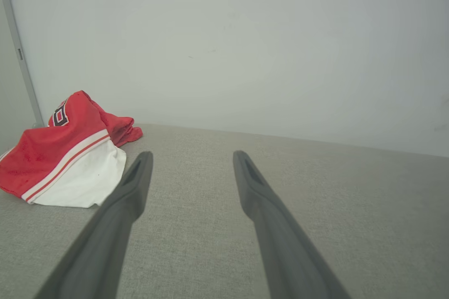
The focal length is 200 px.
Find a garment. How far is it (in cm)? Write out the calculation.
Position in the image: (61, 168)
Opposite edges: (40, 203), (96, 103)
Size in the image = √((96 - 40)² + (203 - 103)²) = 115 px
Physical size ≈ 17.8 cm
Distance = focal length · physical size / size in the image = 200 · 17.8 / 115 = 31.0 cm
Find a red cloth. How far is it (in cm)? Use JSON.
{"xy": [52, 145], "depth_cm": 29.9}
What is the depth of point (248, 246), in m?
0.231
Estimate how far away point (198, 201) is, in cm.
28.5
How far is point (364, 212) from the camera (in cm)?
27.9
